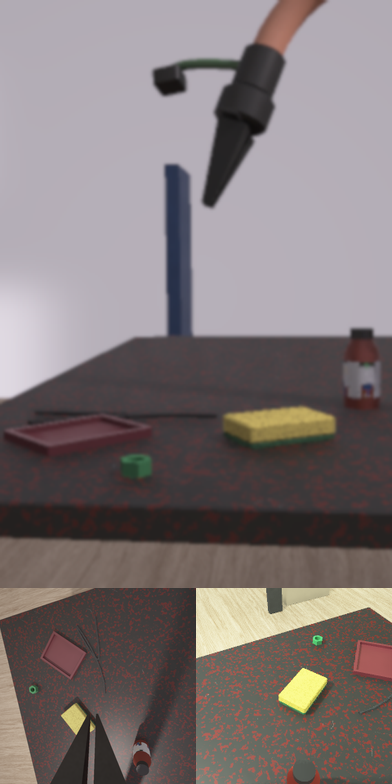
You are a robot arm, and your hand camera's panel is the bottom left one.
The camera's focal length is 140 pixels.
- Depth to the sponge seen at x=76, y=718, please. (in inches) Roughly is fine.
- about 18 in
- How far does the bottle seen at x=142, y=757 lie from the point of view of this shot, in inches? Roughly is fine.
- about 14 in
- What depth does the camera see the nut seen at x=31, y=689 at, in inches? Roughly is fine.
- about 20 in
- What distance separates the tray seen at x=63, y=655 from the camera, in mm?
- about 457 mm
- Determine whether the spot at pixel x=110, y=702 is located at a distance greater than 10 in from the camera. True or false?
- true
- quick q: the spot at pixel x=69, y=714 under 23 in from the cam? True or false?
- true
